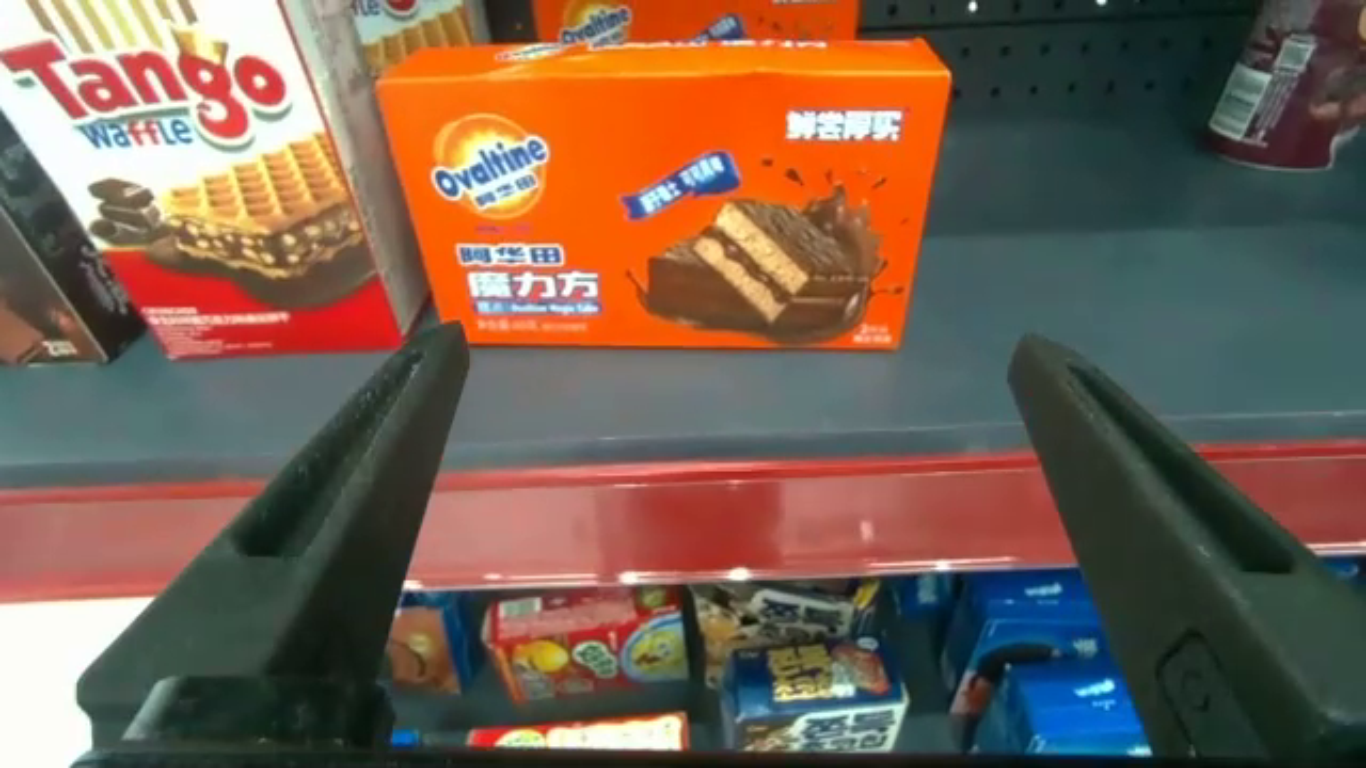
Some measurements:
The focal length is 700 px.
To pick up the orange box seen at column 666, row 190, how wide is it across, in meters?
0.097 m
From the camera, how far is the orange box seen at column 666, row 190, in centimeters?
21.5 cm
